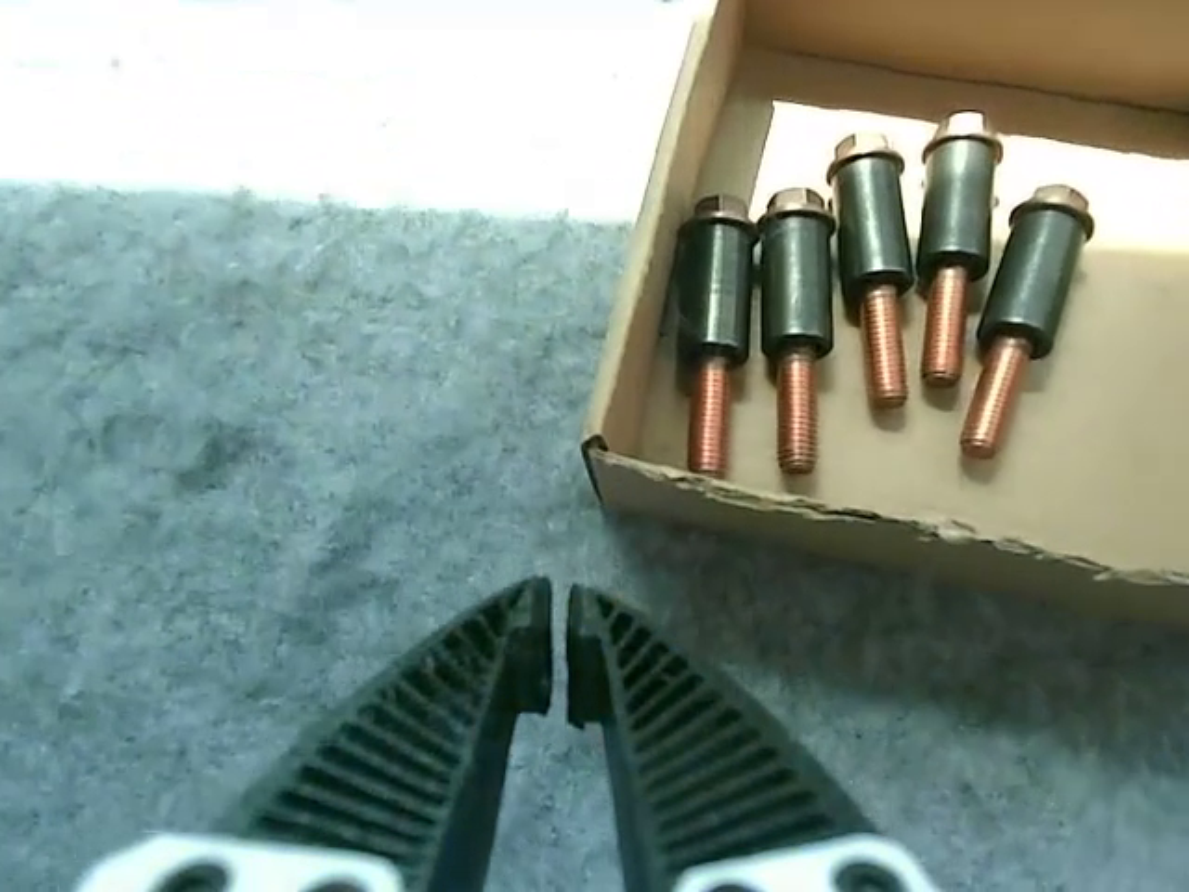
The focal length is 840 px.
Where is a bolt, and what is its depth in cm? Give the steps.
Pixel: (1050, 223)
Endpoints: (970, 457), (1065, 186)
Size in the image = sqrt((1065 - 970)^2 + (457 - 186)^2) = 287 px
Physical size: about 7.4 cm
Depth = focal length * physical size / size in the image = 840 * 7.4 / 287 = 21.7 cm
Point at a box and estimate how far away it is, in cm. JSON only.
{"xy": [1074, 519], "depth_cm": 20.2}
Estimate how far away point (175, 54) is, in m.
0.26
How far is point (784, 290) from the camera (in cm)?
20.8
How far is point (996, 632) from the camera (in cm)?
19.6
